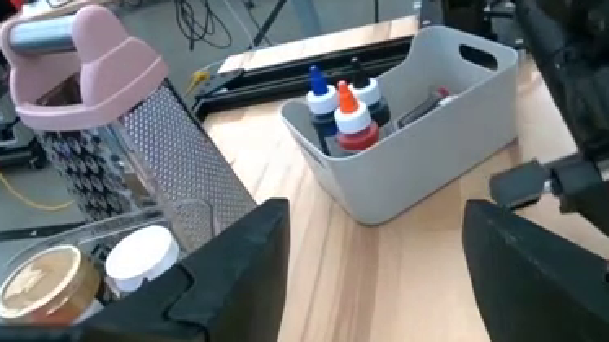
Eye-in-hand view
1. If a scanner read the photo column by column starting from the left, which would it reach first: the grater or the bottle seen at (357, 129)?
The grater
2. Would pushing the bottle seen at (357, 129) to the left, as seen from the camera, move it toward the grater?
Yes
